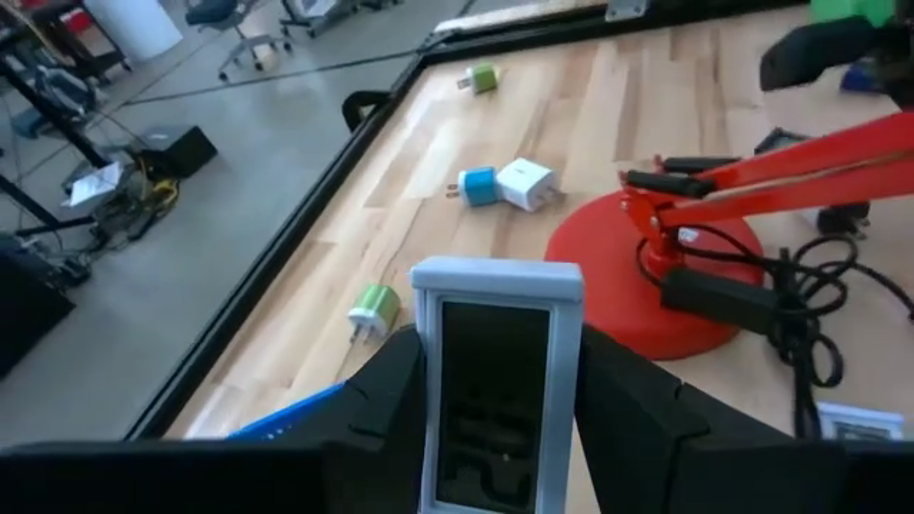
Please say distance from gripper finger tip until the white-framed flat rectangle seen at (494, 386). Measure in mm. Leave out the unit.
18
